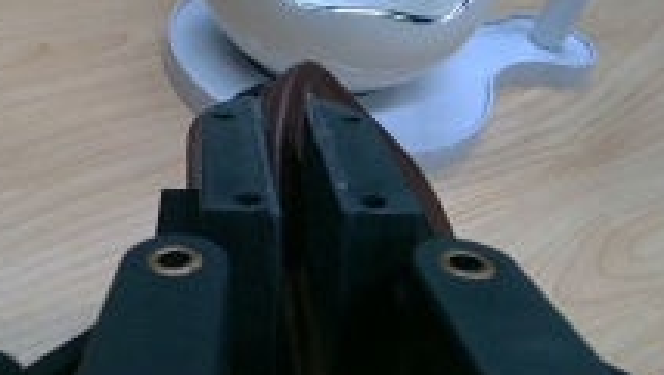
What's the distance from my viewpoint to point <138, 184>? Report lengths in m. Reply in plain English. -> Approximately 0.262 m.
Depth to point <255, 221>, please. Report lengths in m. Reply in plain English. -> About 0.081 m.
Give the depth of point <153, 116> relative to the camera. Report lengths in m. Reply in plain English. -> Point <153, 116> sits about 0.294 m away.
